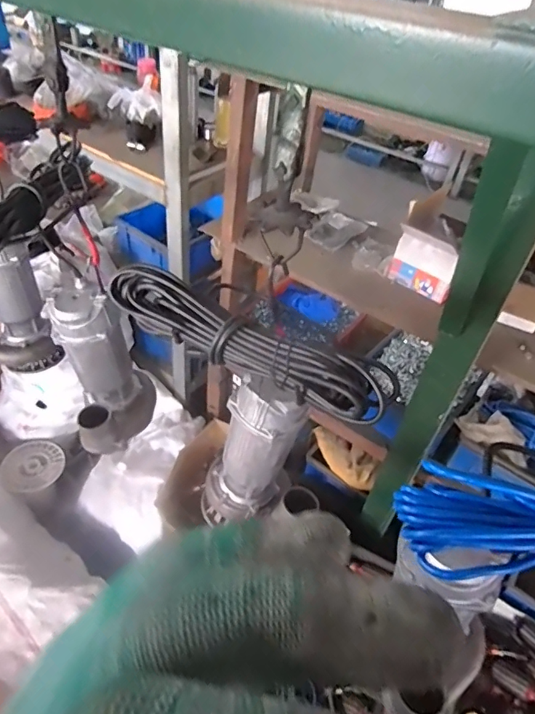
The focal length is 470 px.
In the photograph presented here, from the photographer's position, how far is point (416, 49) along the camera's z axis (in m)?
0.348

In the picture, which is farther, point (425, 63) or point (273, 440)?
point (273, 440)

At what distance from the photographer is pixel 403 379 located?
1337mm

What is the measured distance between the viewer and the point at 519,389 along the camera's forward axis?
1.328 m

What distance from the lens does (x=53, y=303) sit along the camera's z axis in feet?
2.984

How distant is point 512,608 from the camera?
1.346 metres

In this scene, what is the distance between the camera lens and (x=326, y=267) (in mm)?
1277

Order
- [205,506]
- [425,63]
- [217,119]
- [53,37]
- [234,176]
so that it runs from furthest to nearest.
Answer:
[217,119], [234,176], [205,506], [53,37], [425,63]

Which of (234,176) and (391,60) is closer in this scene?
(391,60)

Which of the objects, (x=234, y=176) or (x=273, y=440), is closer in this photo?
(x=273, y=440)

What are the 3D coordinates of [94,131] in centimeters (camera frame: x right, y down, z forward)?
(-57.5, -74.8, 151.6)

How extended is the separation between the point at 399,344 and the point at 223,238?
0.624 metres

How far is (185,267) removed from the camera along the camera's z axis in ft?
4.547

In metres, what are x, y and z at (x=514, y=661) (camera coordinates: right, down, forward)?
(0.630, 0.778, 1.253)

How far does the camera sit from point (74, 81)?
140.2cm

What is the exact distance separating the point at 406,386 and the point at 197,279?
2.533 ft

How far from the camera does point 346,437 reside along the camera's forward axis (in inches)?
60.56

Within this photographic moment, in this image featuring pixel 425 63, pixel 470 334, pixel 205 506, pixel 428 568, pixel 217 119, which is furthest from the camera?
pixel 217 119

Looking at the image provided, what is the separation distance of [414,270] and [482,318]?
314mm

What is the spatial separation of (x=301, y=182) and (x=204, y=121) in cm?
37.3

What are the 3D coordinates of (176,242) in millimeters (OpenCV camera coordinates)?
(-267, -334, 1348)

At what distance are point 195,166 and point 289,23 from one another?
968 millimetres

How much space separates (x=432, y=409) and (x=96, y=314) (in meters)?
0.726
